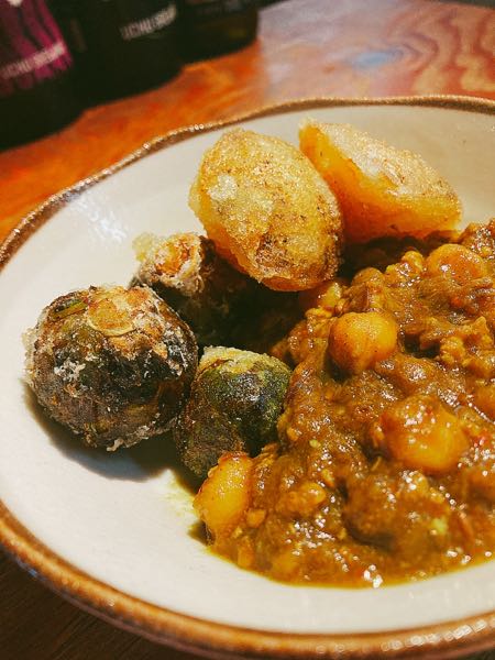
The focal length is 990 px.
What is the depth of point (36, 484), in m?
0.168
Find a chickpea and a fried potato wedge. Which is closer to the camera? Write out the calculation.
Chickpea: pixel (421, 435), depth: about 15.3 cm
Fried potato wedge: pixel (378, 184), depth: about 18.7 cm
Compare the depths: 15.3 < 18.7
Closer: chickpea
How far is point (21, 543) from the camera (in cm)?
14.9
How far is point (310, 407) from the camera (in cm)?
16.8
